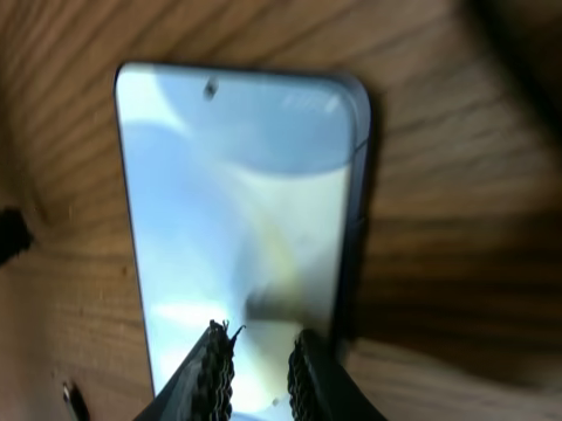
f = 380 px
How much more distant than the spot at pixel <484, 198> is the spot at pixel <151, 269> (meters)?
I'd say 0.051 m.
How much more distant than the spot at pixel <392, 80> is the spot at pixel <12, 363> (meters)?
I'd say 0.205 m.
At what distance from the camera does the spot at pixel <356, 84> appear (meters)?
Maybe 0.077 m.
I'd like the distance from the camera to the spot at pixel <345, 83>. Answer in meters.
I'd estimate 0.076 m.
What's the range from the camera to the spot at pixel <514, 326> (meters)?
Somewhere near 0.077 m.
Tell me how far it is between the spot at pixel <514, 326> and the spot at pixel <356, 84>. Answer in meters.
0.059 m or so.
